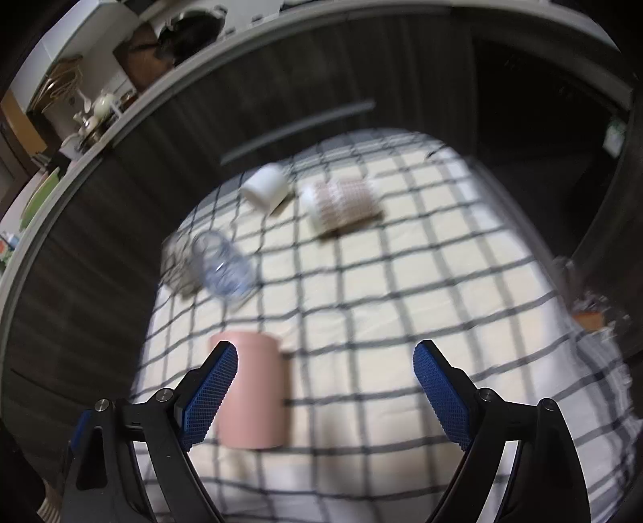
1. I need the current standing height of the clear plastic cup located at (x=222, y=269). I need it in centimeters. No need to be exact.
6 centimetres
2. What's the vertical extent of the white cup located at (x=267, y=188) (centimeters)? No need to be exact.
7 centimetres
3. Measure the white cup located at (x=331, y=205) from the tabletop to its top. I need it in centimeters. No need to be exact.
7 centimetres
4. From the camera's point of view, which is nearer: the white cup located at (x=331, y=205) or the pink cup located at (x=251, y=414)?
The pink cup
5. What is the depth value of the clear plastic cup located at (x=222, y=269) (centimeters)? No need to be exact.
31 centimetres
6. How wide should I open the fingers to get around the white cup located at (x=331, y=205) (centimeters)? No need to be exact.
6 centimetres
